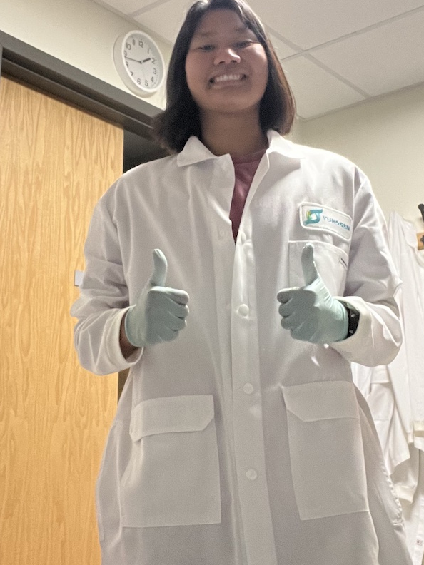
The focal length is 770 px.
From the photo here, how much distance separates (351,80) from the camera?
10.7 feet

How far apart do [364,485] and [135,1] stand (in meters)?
2.11

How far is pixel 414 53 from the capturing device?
9.92 ft

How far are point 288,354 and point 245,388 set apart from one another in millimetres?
80

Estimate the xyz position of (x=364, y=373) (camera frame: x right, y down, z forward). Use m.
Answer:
(0.57, 0.34, 2.93)

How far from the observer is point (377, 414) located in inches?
112

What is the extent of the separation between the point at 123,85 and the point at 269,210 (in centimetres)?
173

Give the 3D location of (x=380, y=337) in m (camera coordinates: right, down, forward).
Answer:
(0.23, 0.08, 1.07)

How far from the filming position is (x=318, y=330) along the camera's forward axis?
99cm

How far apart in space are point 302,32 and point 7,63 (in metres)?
1.13

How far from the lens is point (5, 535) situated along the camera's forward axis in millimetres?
2165

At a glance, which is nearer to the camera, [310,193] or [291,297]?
[291,297]

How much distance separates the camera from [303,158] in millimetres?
1212

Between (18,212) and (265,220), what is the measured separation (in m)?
1.41

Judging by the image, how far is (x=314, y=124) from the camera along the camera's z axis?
361 centimetres

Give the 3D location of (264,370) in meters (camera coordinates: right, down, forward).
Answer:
(0.07, 0.12, 1.05)

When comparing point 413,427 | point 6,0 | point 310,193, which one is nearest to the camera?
point 310,193

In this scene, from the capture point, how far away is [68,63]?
2501 millimetres

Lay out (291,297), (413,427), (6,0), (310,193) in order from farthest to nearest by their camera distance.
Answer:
(413,427)
(6,0)
(310,193)
(291,297)

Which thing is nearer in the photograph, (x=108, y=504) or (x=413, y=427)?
(x=108, y=504)

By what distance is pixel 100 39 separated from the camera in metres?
2.66

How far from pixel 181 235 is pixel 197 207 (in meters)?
0.05
